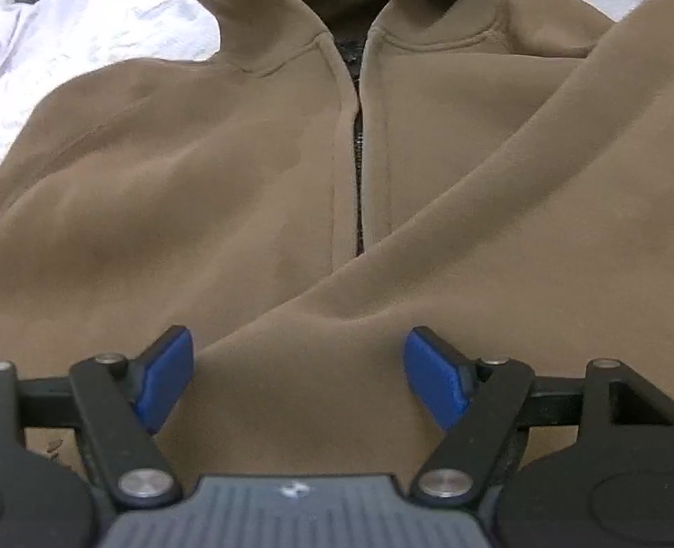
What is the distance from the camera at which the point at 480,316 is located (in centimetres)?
17.5

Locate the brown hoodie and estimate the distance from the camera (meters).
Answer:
(219, 173), 0.265 meters

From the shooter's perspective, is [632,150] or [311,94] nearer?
[632,150]

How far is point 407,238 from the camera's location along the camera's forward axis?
193mm

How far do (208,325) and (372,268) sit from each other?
0.243ft

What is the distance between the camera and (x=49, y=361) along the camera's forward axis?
21.2 centimetres

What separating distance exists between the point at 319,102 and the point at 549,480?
27.2cm

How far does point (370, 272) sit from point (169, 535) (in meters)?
0.15

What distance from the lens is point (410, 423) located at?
0.14 meters

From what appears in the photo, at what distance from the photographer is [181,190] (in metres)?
0.26

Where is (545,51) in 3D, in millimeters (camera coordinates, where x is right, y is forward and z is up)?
(134, 277, 135)

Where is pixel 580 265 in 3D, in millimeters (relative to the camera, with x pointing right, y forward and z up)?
(90, 173, 1)

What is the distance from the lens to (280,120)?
11.51 inches

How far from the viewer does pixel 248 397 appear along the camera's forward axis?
0.506ft

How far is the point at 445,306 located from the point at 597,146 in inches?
3.73

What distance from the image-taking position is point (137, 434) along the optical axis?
0.07m

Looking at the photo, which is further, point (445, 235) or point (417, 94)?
point (417, 94)

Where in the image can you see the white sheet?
(69, 29)

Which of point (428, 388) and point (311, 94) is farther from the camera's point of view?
point (311, 94)
